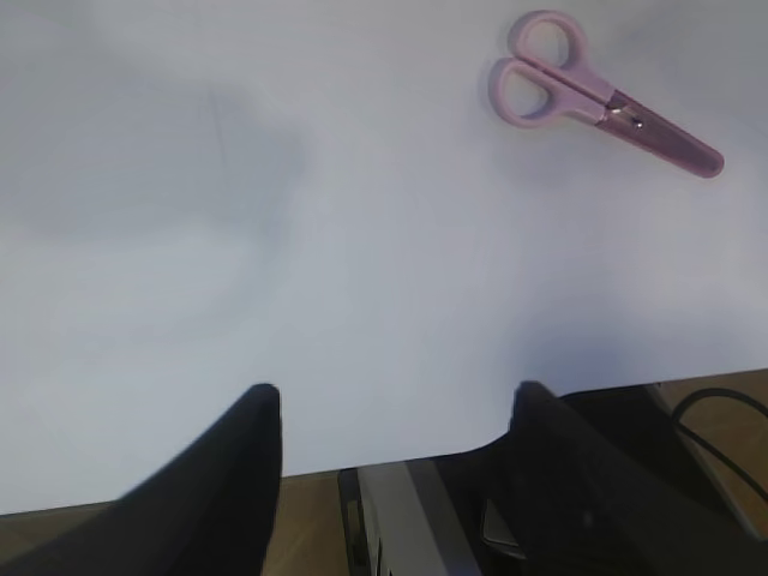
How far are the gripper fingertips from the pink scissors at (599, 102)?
Approximately 0.223 metres.
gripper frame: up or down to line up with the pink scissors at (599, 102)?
Up.
